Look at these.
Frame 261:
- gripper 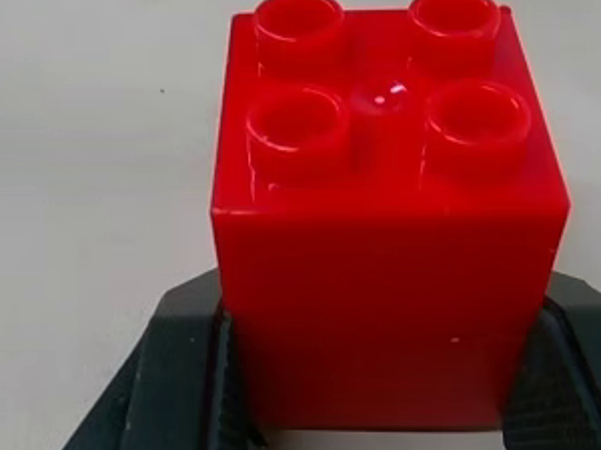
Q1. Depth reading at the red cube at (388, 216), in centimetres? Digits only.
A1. 6.8

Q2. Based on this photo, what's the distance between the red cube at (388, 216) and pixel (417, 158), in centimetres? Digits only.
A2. 0.7

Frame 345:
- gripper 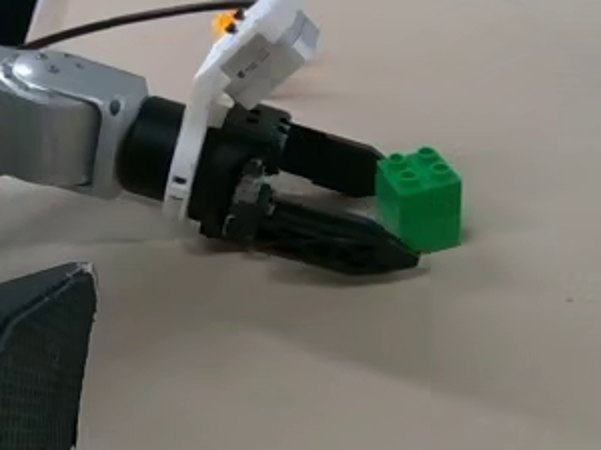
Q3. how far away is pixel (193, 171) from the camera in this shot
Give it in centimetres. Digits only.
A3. 35.0

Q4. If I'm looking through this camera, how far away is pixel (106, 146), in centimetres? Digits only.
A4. 35.7

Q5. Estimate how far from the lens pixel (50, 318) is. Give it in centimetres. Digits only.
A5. 8.5

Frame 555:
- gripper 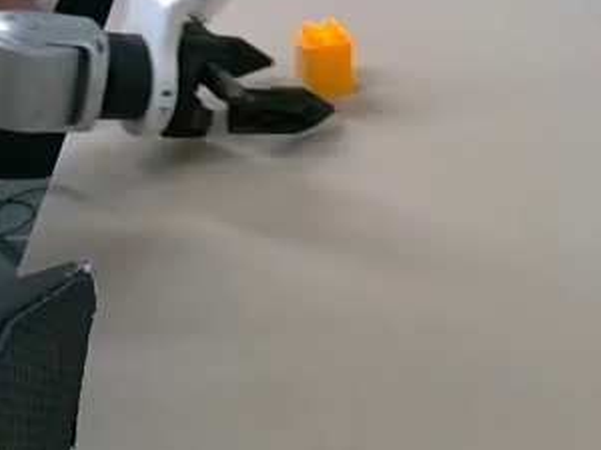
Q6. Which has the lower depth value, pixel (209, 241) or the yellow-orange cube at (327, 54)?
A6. pixel (209, 241)

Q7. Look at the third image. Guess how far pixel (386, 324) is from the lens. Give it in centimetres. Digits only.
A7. 33.2

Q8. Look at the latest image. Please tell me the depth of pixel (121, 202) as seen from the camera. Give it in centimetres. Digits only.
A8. 41.7

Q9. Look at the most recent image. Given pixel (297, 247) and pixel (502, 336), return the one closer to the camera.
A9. pixel (502, 336)

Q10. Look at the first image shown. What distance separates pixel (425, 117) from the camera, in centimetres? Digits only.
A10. 7.0

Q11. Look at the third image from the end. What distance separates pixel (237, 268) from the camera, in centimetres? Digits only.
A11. 7.4

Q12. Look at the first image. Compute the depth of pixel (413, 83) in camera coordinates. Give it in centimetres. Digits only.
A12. 8.1

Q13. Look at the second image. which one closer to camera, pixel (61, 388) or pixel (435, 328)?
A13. pixel (61, 388)

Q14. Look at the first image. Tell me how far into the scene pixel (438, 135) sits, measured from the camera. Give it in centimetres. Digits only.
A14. 6.9

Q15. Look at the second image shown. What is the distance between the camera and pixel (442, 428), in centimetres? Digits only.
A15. 28.4

